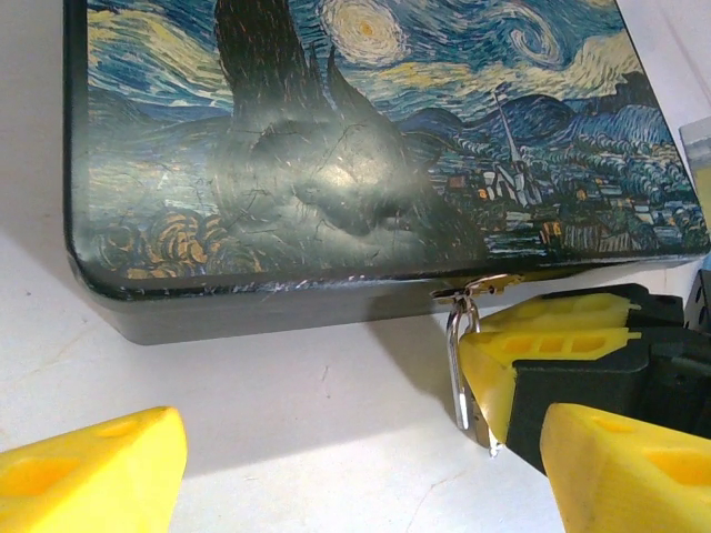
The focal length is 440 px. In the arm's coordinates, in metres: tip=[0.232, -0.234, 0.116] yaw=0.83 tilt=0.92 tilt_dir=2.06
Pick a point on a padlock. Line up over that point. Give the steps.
Padlock: pixel (454, 366)
Where the gripper would land: (267, 431)
Error right in the image: about 0.077 m
Error up in the image: about 0.027 m
Image right, in the arm's axes = (cos(yaw), sin(yaw)) = (cos(0.83), sin(0.83)) = (0.675, 0.738)
Image up, in the arm's axes = (-sin(yaw), cos(yaw)) = (-0.738, 0.675)
Move = error right * image right + error up * image up = 0.077 * (0.675, 0.738) + 0.027 * (-0.738, 0.675) = (0.032, 0.075) m
New position = tip + move = (0.232, -0.234) + (0.032, 0.075) = (0.264, -0.159) m
Distance to move = sqrt(0.032^2 + 0.075^2) = 0.082 m
Lined up before moving (within 0.02 m)? 0.082 >= 0.02, so no
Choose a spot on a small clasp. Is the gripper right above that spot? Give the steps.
Small clasp: pixel (480, 287)
Where the gripper would land: (267, 431)
Error right in the image: about 0.049 m
Error up in the image: about 0.043 m
Image right, in the arm's axes = (cos(yaw), sin(yaw)) = (cos(0.83), sin(0.83)) = (0.675, 0.738)
Image up, in the arm's axes = (-sin(yaw), cos(yaw)) = (-0.738, 0.675)
Move = error right * image right + error up * image up = 0.049 * (0.675, 0.738) + 0.043 * (-0.738, 0.675) = (0.001, 0.065) m
New position = tip + move = (0.232, -0.234) + (0.001, 0.065) = (0.233, -0.169) m
Distance to move = sqrt(0.001^2 + 0.065^2) = 0.065 m
Lined up (within 0.02 m)? 0.065 >= 0.02, so no
